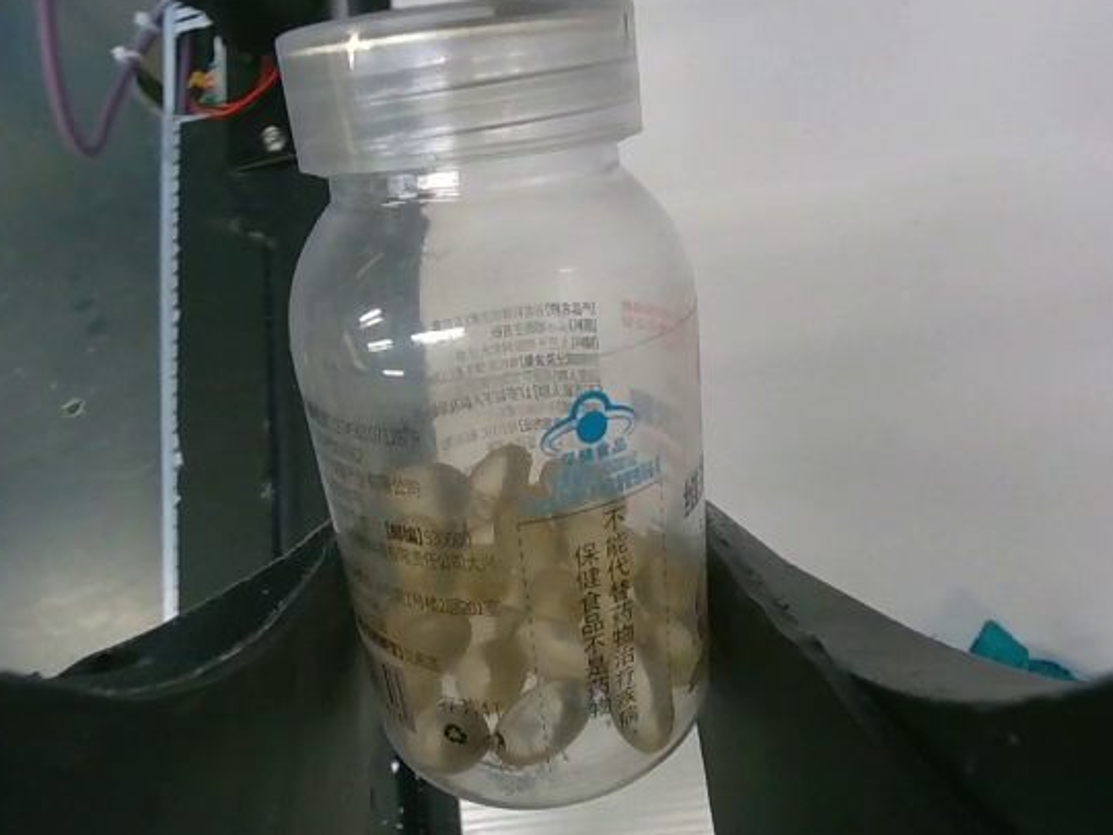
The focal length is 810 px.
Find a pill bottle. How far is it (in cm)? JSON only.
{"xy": [496, 346], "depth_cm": 8.4}
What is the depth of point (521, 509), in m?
0.089
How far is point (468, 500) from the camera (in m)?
0.089
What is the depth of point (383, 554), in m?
0.096
